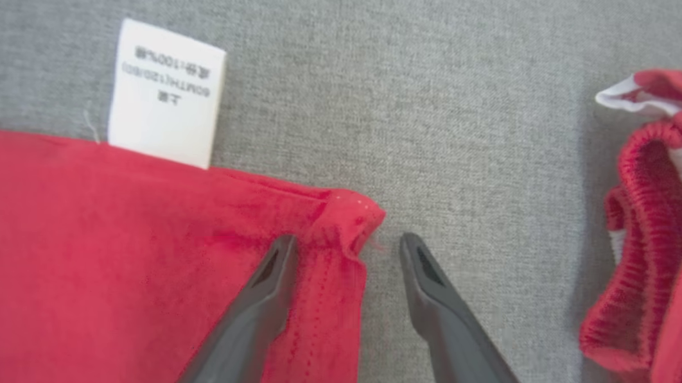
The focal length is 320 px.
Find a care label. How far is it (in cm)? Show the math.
Position in the image: (168, 87)
Edge pixels: (154, 156), (175, 33)
Size in the image = sqrt((175 - 154)**2 + (156 - 33)**2) = 125 px
True size ~ 3.6 cm
Distance = focal length * true size / size in the image = 320 * 3.6 / 125 = 9.2 cm
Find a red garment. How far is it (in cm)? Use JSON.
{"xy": [108, 240], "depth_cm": 9.2}
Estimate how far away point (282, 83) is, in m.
0.100
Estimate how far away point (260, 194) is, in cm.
9.6
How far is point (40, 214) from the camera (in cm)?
8.8
